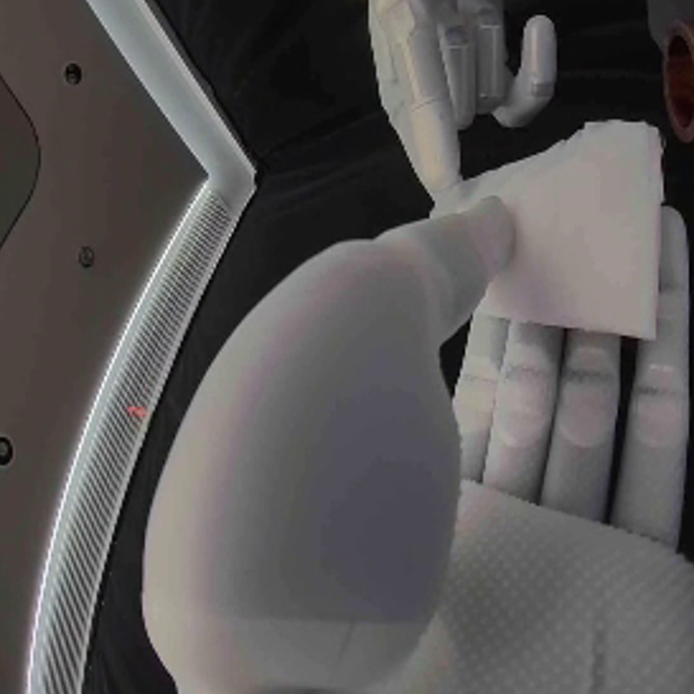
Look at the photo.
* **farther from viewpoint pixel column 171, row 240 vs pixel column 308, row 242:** pixel column 171, row 240
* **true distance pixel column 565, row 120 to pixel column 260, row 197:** 1.20 metres
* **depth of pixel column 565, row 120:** 0.64 metres
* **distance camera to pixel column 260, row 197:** 1.43 metres
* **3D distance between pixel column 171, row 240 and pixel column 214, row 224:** 0.20 metres
